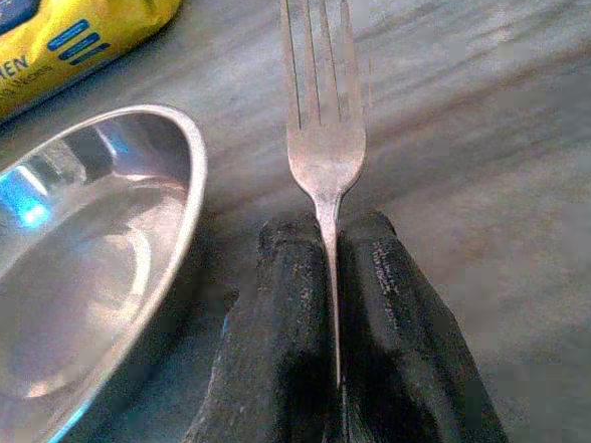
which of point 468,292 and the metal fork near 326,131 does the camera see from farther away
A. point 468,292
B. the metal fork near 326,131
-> B
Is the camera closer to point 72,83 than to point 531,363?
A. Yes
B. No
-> B
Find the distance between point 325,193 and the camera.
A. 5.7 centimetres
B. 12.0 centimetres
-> B
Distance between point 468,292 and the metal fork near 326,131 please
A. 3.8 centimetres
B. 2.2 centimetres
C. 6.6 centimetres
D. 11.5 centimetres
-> C
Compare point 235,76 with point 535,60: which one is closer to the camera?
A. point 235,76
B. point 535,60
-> B
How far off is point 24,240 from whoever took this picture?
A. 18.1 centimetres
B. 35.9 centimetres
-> A
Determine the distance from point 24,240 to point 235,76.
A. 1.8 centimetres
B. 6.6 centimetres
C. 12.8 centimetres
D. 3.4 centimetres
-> C
